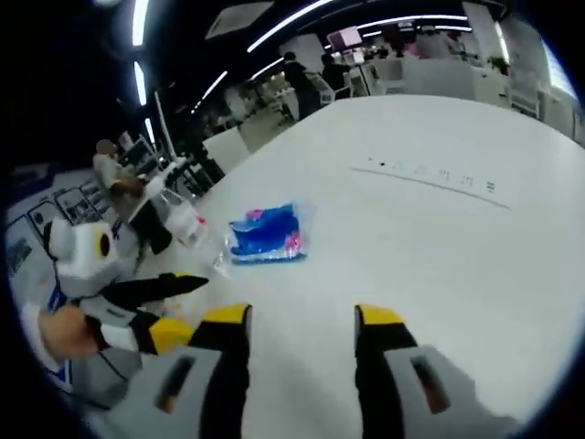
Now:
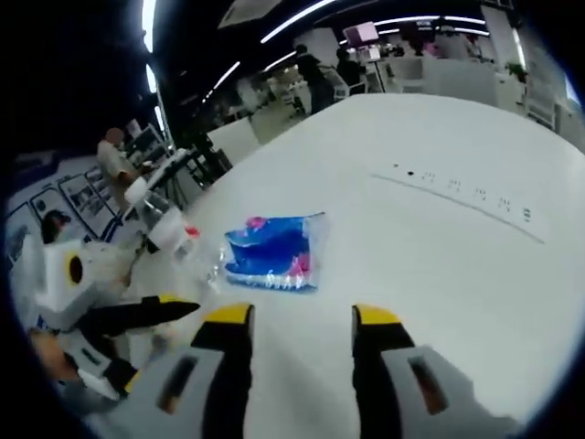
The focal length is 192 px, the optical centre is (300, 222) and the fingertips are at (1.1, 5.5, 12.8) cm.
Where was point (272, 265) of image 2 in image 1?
[270, 244]
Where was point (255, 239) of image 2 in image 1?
[255, 224]
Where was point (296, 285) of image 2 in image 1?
[290, 256]
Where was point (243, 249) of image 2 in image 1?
[245, 234]
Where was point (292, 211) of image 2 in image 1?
[284, 201]
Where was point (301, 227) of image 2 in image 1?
[291, 209]
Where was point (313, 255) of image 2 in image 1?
[303, 232]
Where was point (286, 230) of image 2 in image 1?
[280, 213]
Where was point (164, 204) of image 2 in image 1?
[176, 199]
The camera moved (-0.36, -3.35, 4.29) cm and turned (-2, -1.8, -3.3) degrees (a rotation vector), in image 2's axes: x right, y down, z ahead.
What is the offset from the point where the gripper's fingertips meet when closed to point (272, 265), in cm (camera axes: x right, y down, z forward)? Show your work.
Same point in image 1: (270, 244)
Lens distortion: small
Without the rotation = (270, 244) rotated by (2, 1.8, 3.3) degrees = (275, 236)
Parallax in y = 236 - 265 = -29 px
Pixels from centre = 236 - 222 = 14 px
Depth = (focal length × move down - pixels from centre × move ahead) / parallax = (192 × (-3.35) - 14 × 4.29) / (-29) = (-643.2 - 60.06) / (-29) = -703.26 / (-29) = 24.3 cm
Right of the camera ≈ -3.6 cm
Down from the camera ≈ 5.6 cm
From the fingertips = (right, down, depth) - fingertips = (-3.6, 5.6, 24.3) - (1.1, 5.5, 12.8) = (-4.7, 0.1, 11.5) cm
Is that point where the fingertips would close? no
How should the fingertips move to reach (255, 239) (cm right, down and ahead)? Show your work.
Same point in image 1: (255, 224)
Lens distortion: small
Without the rotation = (255, 224) rotated by (2, 1.8, 3.3) degrees = (261, 215)
Parallax in y = 215 - 239 = -24 px
Pixels from centre = 215 - 222 = -7 px
Depth = (focal length × move down - pixels from centre × move ahead) / parallax = (192 × (-3.35) - (-7) × 4.29) / (-24) = (-643.2 - (-30.03)) / (-24) = -613.17 / (-24) = 25.5 cm
Right of the camera ≈ -6.2 cm
Down from the camera ≈ 2.3 cm
From the fingertips = (right, down, depth) - fingertips = (-6.2, 2.3, 25.5) - (1.1, 5.5, 12.8) = (-7.3, -3.2, 12.7) cm
Is that point where the fingertips would close? no
